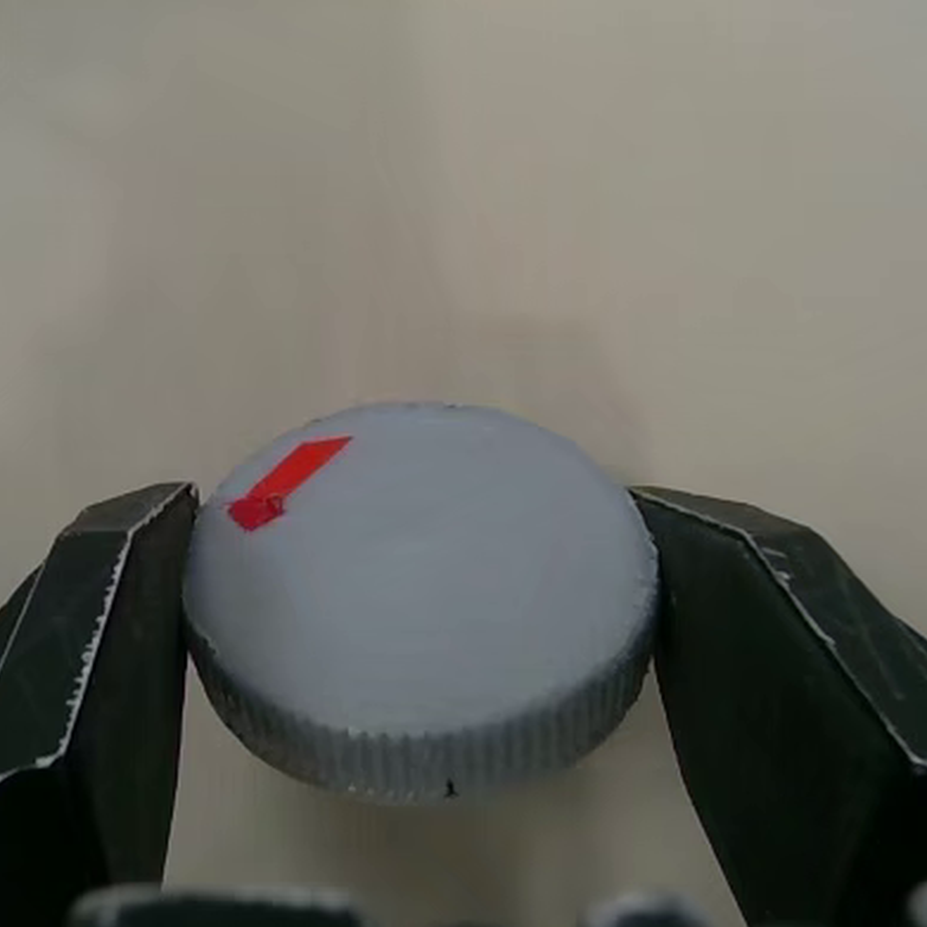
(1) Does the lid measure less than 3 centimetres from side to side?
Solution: No.
